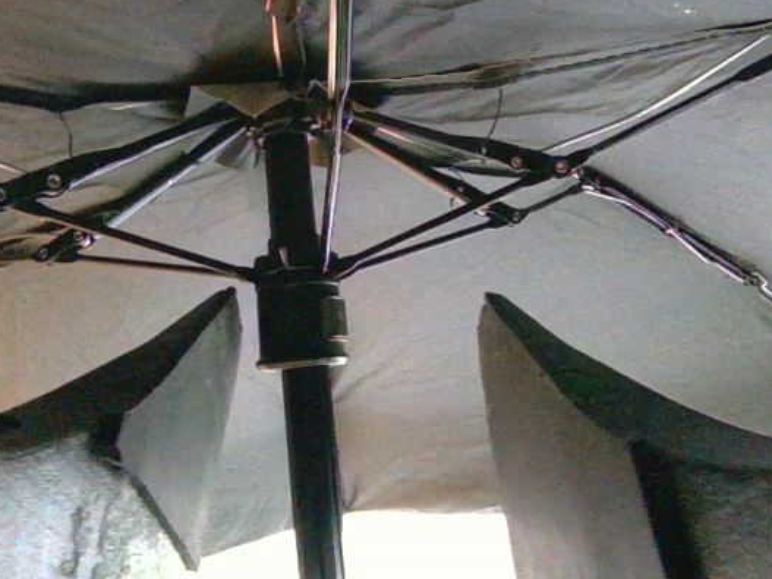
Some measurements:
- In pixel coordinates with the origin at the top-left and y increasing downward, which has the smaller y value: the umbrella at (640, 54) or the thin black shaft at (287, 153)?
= the umbrella
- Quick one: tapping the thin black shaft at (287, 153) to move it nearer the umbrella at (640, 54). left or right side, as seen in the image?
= left
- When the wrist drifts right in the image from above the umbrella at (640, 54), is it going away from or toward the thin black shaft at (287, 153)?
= away from
